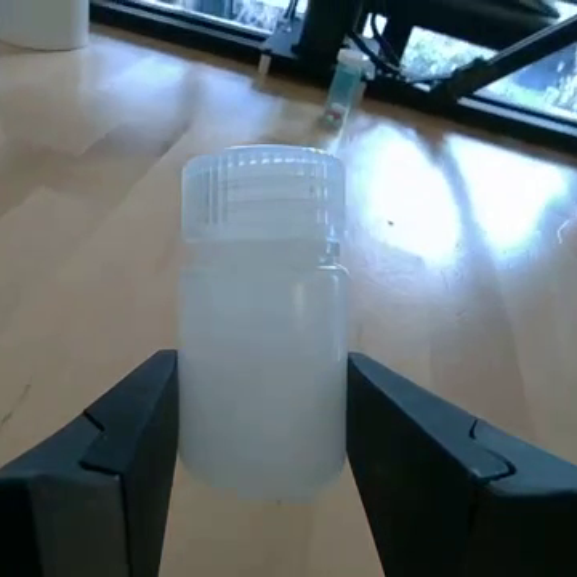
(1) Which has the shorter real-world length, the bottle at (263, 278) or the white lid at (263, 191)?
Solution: the white lid
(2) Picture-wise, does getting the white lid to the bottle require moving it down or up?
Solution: down
